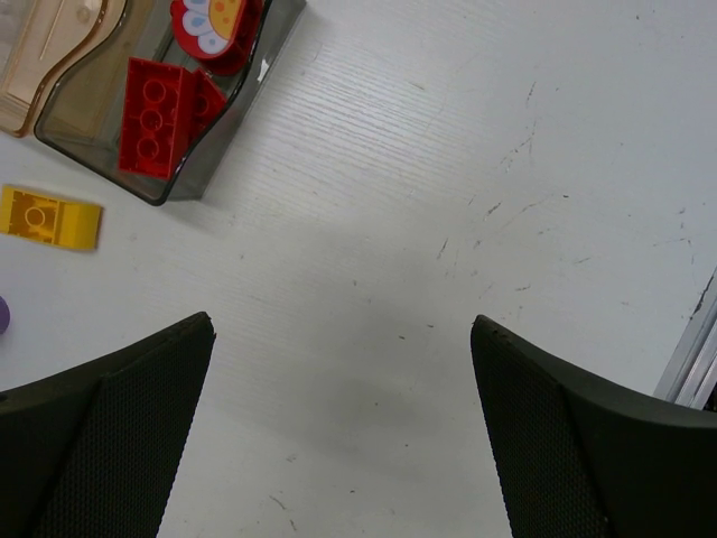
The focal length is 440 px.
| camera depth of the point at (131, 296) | 12 in |
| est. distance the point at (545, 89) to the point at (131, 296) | 13 in |
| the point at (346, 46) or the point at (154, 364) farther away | the point at (346, 46) |
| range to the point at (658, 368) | 13 in |
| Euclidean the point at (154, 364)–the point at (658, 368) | 14 in |
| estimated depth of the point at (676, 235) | 12 in |
